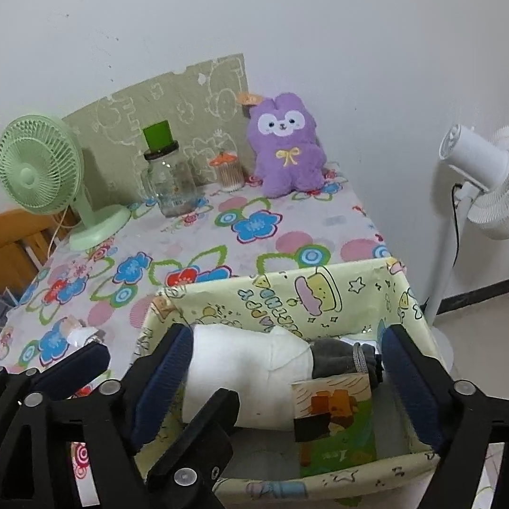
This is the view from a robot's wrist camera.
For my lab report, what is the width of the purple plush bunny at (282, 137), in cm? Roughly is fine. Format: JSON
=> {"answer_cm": 12}
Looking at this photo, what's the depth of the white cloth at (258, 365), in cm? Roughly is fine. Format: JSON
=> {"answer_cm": 19}
